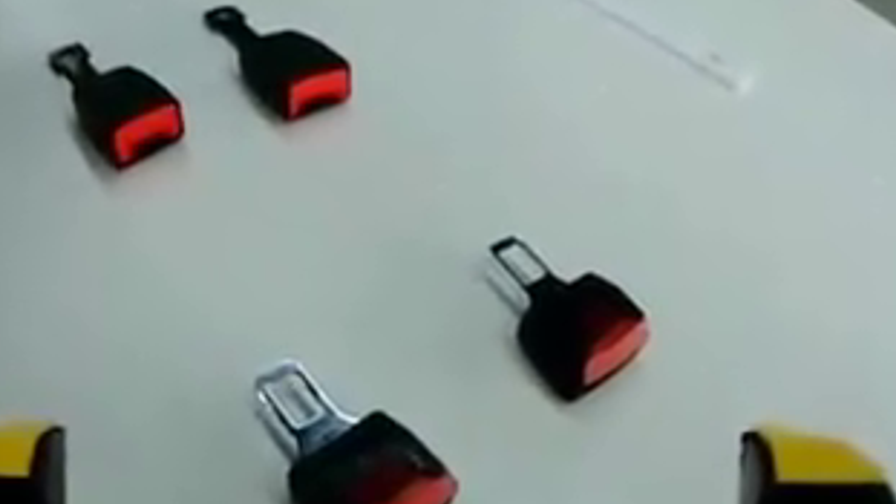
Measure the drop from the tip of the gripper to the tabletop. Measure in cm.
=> The tips are 10.4 cm up.
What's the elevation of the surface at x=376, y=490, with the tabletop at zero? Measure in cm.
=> It's 2.8 cm up.
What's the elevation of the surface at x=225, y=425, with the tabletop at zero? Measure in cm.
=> Its height is 0.0 cm.
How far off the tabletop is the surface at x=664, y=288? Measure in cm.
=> Its height is 0.0 cm.
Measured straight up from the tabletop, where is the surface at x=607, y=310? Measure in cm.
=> Its height is 3.0 cm.
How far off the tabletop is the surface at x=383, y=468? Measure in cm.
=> It's 2.8 cm up.
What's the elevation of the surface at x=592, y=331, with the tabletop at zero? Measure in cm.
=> Its height is 2.9 cm.
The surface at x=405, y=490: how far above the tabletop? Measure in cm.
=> Its height is 2.7 cm.
